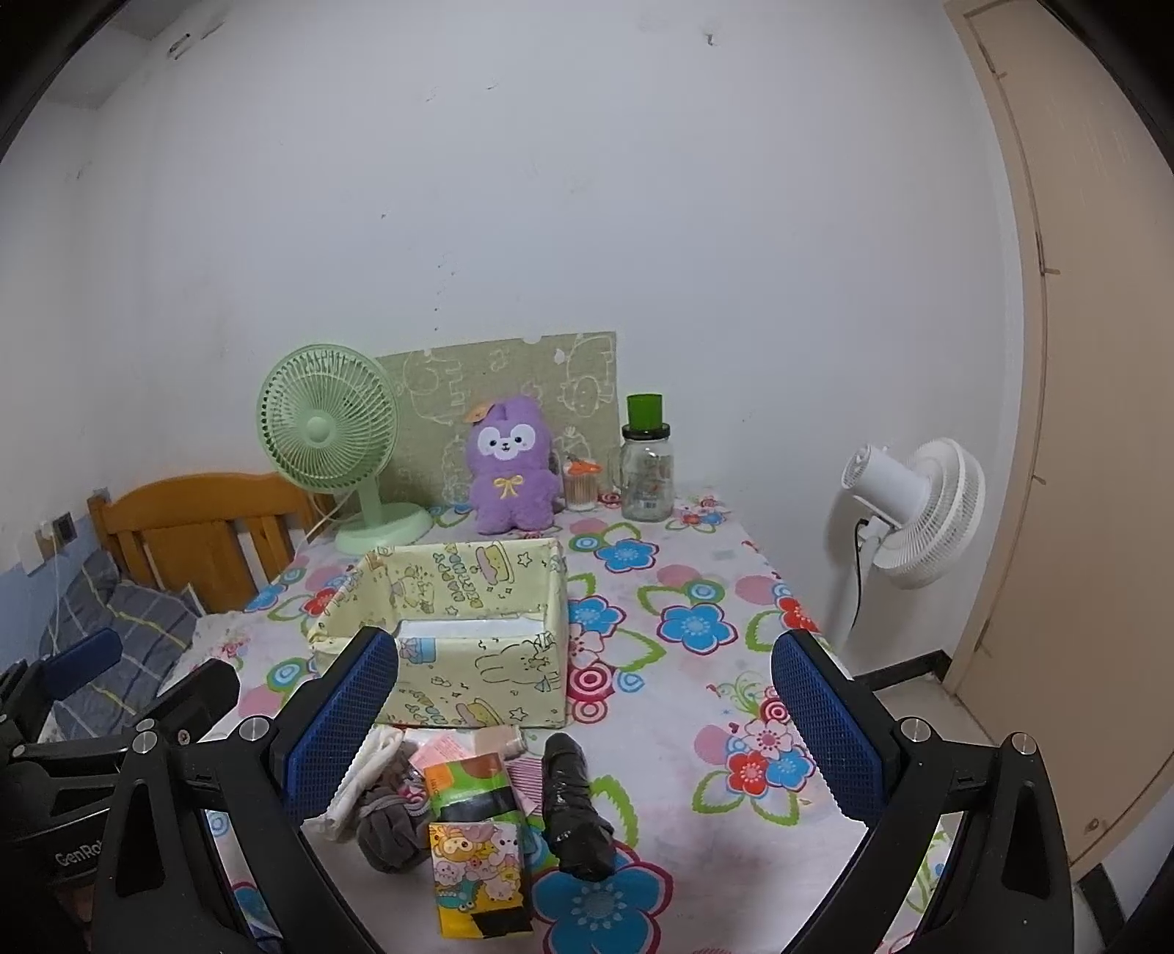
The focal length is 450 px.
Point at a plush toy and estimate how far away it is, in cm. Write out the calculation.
Position in the image: (507, 452)
Edges: (469, 466), (548, 461)
Size in pixels = sqrt((548 - 469)^2 + (466 - 461)^2) = 79 px
True size ≈ 12.5 cm
Depth = focal length * true size / size in pixels = 450 * 12.5 / 79 = 71.2 cm
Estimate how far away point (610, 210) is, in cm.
63.8
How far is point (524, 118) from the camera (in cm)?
56.1
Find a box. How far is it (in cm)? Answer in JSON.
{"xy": [483, 607], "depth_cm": 44.5}
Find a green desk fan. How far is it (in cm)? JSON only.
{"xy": [328, 419], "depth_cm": 51.9}
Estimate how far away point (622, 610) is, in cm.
47.7
